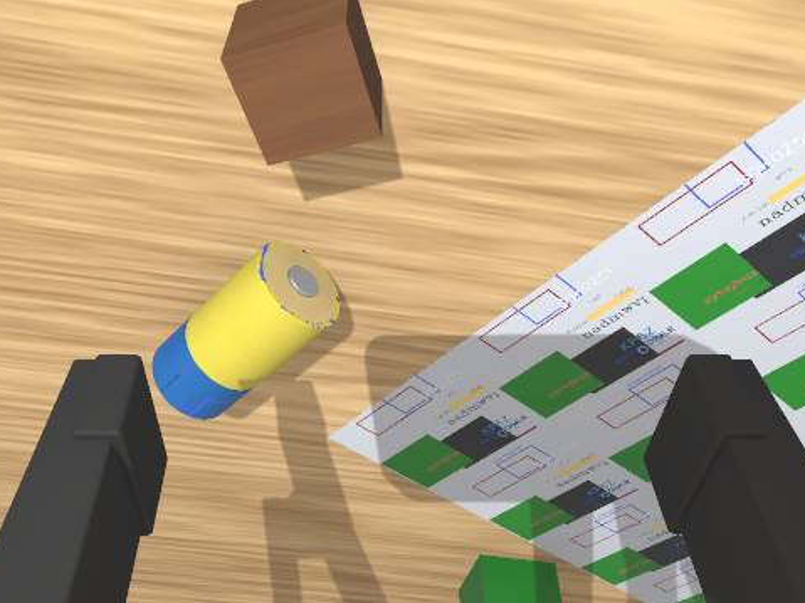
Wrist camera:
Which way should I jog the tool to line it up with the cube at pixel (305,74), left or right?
left
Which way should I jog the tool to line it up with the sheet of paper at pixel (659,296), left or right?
right
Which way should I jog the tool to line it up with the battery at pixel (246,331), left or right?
left
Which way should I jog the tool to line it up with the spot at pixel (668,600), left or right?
right
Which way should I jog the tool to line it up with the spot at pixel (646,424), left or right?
right
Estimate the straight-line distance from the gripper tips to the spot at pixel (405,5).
3 inches
